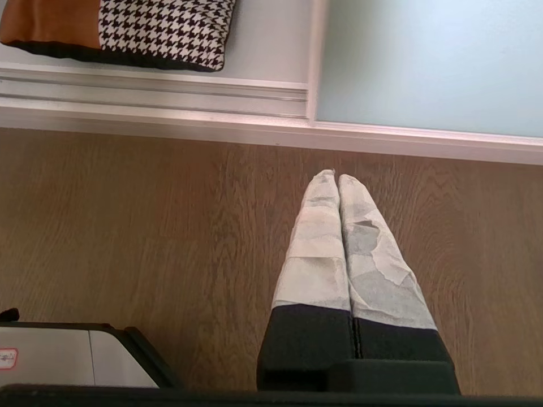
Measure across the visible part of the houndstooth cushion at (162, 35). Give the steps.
Actual size ≈ 23.9 cm
Opposite edges: (99, 35), (227, 35)
Apparent size = 227 − 99 = 128 px
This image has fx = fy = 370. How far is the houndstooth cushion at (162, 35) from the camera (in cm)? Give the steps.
Distance = focal length × actual size ÷ apparent size = 370 × 23.9 ÷ 128 = 69.1 cm
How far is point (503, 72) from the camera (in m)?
0.587
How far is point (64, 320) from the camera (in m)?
0.678
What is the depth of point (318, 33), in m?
0.528
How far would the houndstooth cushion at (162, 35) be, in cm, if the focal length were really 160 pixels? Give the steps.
Distance = focal length × actual size ÷ apparent size = 160 × 23.9 ÷ 128 = 29.9 cm
